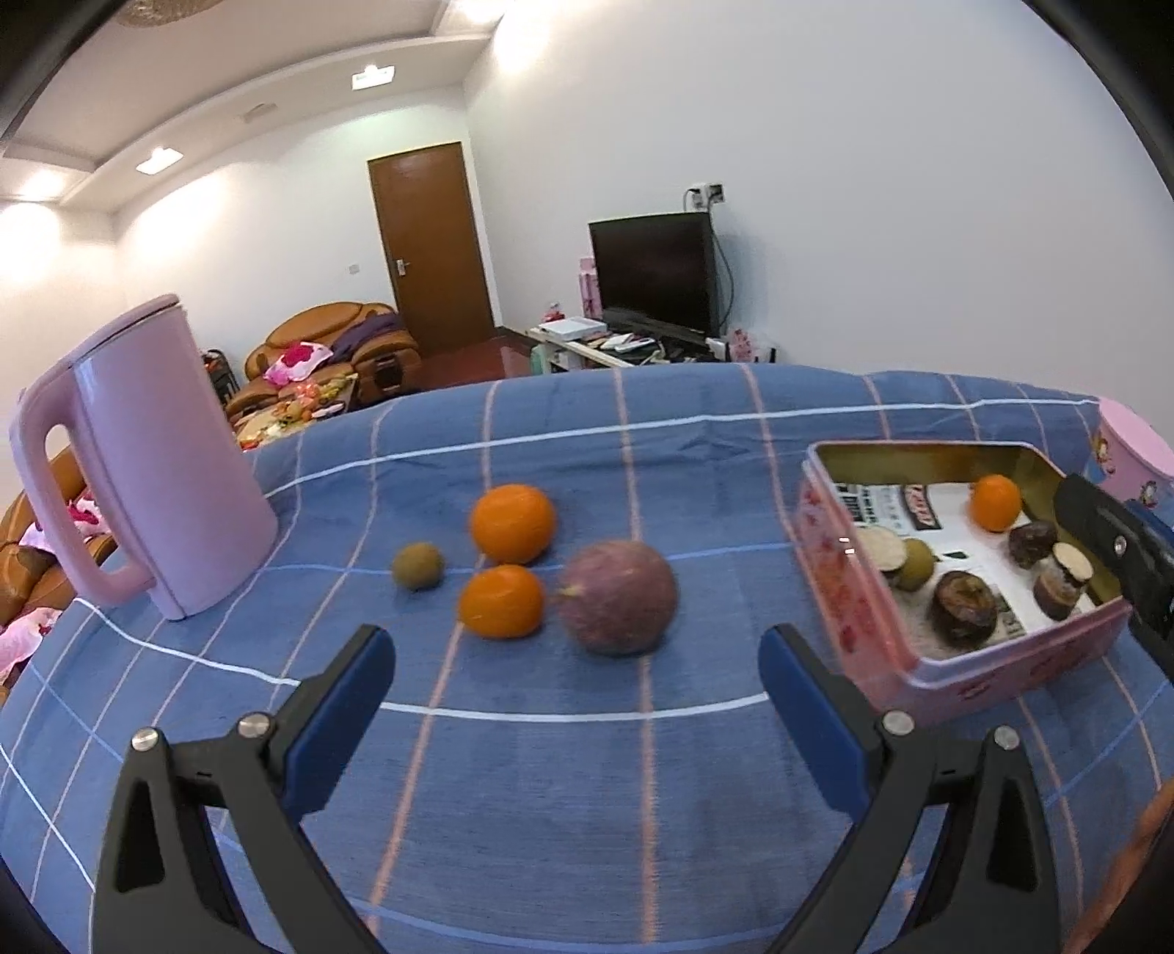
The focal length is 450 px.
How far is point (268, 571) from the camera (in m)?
0.27
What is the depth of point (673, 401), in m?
0.28
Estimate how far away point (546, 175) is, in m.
2.25
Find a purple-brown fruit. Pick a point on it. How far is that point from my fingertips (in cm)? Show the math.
Where the fingertips would meet: pixel (572, 618), depth ≈ 13.1 cm
Purple-brown fruit: pixel (617, 588), depth ≈ 16.7 cm
Ahead = object depth − fingertip depth = 16.7 − 13.1 = 3.6 cm
Right of the fingertips ≈ 1.7 cm
Down from the fingertips ≈ -0.2 cm
Total distance = √(ahead² + right² + down²) = √(3.6² + 1.7² + (-0.2)²) = 4.0 cm
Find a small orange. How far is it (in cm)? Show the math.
Pixel: (499, 604)
Opposite edges: (458, 601), (543, 601)
Size in the image = 543 − 458 = 85 px
Physical size ≈ 3.9 cm
Distance = focal length × physical size / size in the image = 450 × 3.9 / 85 = 20.6 cm
